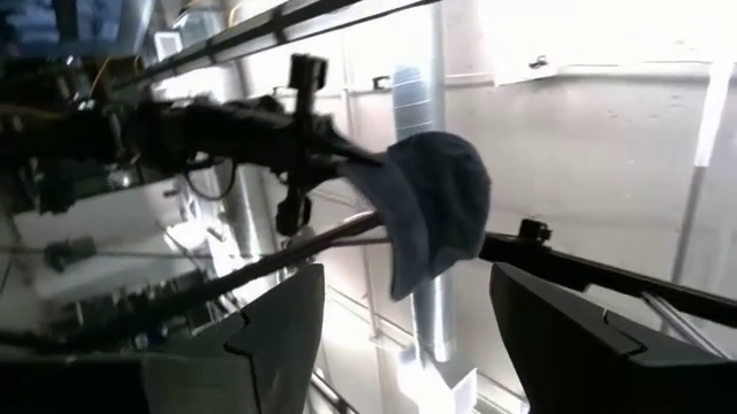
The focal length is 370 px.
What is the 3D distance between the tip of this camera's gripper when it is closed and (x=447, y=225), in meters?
0.26

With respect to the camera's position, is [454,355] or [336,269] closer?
[454,355]

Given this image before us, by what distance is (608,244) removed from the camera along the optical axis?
6.667ft

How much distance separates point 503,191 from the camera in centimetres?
238.0

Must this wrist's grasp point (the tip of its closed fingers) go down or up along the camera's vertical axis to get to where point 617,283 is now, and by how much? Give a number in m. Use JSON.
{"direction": "down", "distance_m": 0.116}

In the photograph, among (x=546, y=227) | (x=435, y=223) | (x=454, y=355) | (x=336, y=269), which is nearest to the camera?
(x=435, y=223)

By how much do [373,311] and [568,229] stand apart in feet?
7.68

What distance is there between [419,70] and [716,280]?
1.65m

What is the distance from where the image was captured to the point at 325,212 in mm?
4267

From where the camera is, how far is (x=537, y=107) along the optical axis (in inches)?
79.45

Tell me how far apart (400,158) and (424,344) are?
2.69 metres

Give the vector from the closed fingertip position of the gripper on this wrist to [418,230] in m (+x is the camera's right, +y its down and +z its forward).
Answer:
(0.033, -0.001, 0.231)

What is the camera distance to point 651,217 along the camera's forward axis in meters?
1.82

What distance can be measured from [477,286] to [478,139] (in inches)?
42.73

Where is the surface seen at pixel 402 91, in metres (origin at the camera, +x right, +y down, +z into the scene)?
(0.171, -0.660, 2.056)

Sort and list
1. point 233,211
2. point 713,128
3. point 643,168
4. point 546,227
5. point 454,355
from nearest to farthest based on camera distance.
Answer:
point 546,227 < point 713,128 < point 643,168 < point 454,355 < point 233,211

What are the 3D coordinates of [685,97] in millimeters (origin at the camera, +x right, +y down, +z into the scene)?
(1318, -477, 1546)

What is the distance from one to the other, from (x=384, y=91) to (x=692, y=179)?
1.99 meters

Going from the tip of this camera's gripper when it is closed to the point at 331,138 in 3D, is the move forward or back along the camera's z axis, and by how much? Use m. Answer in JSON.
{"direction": "forward", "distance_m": 0.252}

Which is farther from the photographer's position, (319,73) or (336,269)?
(336,269)

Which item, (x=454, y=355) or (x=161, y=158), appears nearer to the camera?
(x=161, y=158)

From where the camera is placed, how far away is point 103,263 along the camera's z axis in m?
4.90

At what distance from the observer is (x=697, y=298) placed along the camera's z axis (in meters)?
0.61

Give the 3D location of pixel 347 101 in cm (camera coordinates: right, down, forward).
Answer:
(-21.1, -95.3, 325.2)

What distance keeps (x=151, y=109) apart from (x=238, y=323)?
39.3 centimetres

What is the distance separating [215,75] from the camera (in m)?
4.42

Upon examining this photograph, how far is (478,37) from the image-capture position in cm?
205.5
